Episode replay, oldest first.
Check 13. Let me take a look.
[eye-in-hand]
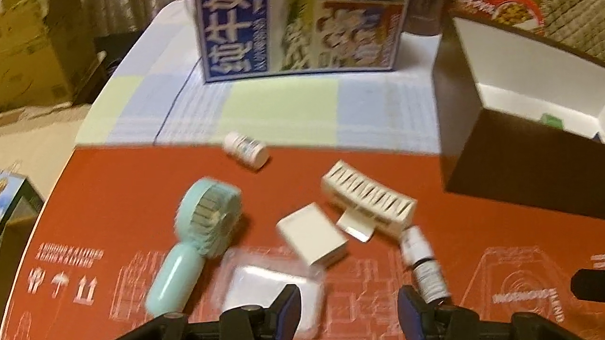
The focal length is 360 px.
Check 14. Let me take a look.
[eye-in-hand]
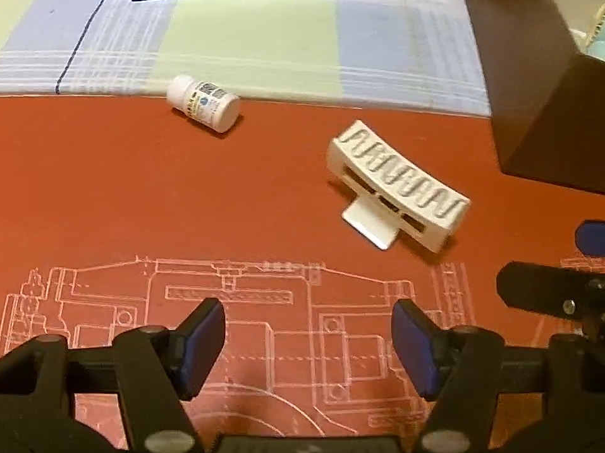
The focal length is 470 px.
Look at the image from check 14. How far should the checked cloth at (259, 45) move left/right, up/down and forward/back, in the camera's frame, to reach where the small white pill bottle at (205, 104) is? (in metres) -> 0.027 m left; 0.061 m down; 0.068 m back
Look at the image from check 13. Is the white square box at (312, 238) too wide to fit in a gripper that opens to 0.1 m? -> no
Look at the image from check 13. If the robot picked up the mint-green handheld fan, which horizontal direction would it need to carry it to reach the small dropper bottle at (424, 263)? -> right
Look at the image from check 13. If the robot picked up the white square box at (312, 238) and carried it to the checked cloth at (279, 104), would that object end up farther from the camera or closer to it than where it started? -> farther
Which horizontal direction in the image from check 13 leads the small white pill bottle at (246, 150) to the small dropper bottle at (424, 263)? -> right
